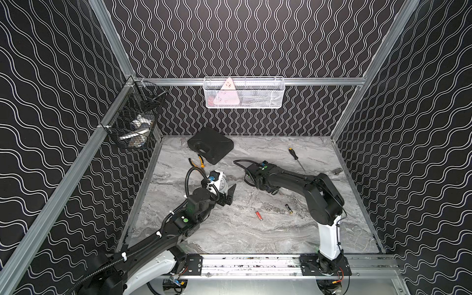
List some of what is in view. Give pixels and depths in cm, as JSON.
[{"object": "black gold AA battery", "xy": [290, 211], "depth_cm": 90.1}]
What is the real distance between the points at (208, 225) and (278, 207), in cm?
35.8
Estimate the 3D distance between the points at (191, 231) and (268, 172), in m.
0.337
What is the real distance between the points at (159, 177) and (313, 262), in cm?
87.0
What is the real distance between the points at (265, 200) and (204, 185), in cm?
37.4
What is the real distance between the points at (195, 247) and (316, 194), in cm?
58.5
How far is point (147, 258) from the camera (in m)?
0.480
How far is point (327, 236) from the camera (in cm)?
59.1
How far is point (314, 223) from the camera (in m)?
0.874
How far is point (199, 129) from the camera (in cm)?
123.3
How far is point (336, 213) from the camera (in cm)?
54.5
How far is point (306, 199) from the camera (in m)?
0.537
